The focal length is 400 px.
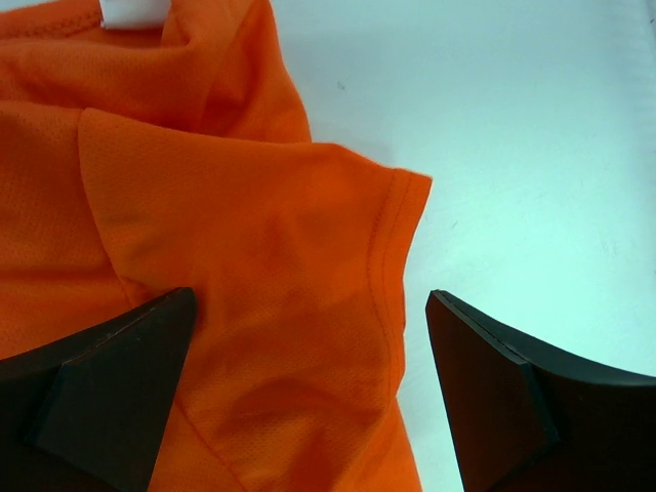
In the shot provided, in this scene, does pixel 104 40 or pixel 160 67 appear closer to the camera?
pixel 160 67

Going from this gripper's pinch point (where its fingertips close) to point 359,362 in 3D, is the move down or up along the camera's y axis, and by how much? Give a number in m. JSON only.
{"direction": "down", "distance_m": 0.023}

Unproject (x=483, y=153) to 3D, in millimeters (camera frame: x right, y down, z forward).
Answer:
(86, -54, 215)

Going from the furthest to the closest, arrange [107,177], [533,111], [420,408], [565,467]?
1. [533,111]
2. [420,408]
3. [107,177]
4. [565,467]

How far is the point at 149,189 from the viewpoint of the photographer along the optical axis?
120 mm

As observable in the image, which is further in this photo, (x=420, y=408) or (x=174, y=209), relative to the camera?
(x=420, y=408)

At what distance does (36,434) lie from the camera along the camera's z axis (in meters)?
0.069

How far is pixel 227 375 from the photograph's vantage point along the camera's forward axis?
13.8 cm

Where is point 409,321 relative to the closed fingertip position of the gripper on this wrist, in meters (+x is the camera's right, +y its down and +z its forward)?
(0.048, 0.017, 0.046)

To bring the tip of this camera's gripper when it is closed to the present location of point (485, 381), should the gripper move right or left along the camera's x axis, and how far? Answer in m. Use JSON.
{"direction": "right", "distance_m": 0.044}

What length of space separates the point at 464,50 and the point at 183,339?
0.198 m

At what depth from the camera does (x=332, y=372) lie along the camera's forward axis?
0.478ft

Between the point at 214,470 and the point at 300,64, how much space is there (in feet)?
0.540

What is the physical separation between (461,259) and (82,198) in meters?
0.171

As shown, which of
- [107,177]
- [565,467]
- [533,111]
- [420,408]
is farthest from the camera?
[533,111]

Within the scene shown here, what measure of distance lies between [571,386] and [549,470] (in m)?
0.021

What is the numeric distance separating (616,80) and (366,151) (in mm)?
201

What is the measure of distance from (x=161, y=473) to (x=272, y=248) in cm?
8.6

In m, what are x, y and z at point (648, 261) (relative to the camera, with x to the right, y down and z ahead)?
(0.227, 0.007, 0.276)

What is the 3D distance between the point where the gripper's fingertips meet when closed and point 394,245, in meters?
0.038

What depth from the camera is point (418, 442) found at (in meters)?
0.198

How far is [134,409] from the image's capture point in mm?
104

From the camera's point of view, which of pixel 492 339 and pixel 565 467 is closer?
pixel 565 467

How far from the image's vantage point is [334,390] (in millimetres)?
147

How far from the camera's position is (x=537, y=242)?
0.760ft

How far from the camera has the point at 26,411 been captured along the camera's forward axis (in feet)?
0.218

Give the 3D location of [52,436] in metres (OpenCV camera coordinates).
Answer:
(-0.050, 0.034, 0.073)
